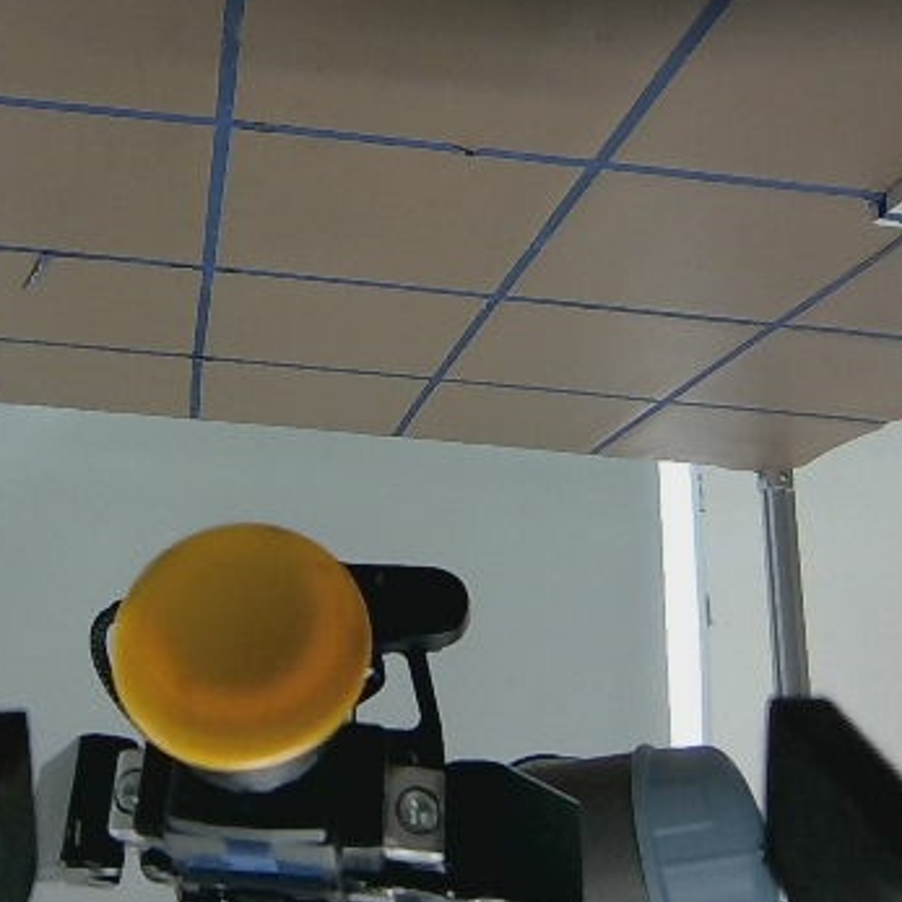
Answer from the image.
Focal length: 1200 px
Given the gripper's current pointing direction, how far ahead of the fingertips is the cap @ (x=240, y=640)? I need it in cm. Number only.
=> 2.4
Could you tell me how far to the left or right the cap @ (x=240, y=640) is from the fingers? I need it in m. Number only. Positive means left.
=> +0.021
